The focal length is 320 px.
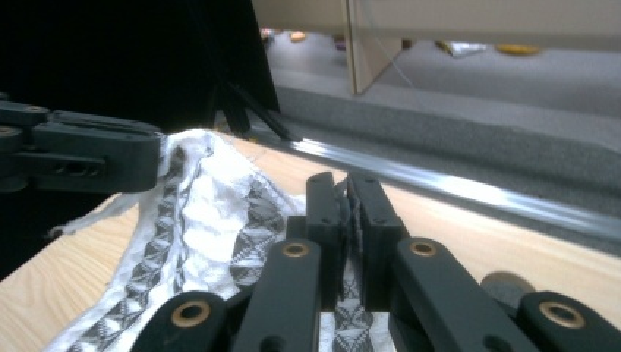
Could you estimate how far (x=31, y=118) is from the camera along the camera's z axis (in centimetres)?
12.6

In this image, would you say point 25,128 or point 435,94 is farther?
point 435,94

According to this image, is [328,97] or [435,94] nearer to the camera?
[435,94]

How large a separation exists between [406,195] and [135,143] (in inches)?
13.31

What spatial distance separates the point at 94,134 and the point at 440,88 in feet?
5.553

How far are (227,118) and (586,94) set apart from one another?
1.609m

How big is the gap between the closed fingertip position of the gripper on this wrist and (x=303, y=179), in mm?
344

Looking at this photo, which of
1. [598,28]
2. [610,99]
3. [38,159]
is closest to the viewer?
[38,159]

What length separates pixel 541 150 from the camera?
3.927 feet

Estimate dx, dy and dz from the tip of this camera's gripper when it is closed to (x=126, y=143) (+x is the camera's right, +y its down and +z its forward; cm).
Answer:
(-7.8, -1.9, 0.7)

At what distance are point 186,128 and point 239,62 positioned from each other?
14.48 inches

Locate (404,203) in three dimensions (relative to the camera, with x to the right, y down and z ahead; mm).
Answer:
(117, 34, 391)

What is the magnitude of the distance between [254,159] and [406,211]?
9.87 inches

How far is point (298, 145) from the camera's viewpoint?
1.481 m

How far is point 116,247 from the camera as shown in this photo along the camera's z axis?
43.0 centimetres

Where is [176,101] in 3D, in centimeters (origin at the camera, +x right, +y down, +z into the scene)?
(-54.9, -30.4, 130.7)

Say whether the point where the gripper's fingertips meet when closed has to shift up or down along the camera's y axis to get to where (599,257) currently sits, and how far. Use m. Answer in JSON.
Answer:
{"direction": "down", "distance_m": 0.071}

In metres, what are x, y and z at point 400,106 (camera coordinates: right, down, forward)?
(0.441, -0.338, 1.548)

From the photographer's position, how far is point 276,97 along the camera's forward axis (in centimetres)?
145.7

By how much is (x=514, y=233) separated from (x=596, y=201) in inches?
38.32

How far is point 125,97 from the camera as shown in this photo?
1130mm

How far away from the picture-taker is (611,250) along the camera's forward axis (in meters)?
0.894

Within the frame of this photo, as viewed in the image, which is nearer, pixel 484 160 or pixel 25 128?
pixel 25 128

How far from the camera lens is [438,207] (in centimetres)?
37.7

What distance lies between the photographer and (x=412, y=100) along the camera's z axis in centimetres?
156.1

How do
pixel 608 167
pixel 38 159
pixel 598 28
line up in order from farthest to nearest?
1. pixel 608 167
2. pixel 598 28
3. pixel 38 159

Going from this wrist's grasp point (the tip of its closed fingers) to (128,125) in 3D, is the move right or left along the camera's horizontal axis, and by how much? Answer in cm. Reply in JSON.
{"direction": "left", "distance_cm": 8.6}
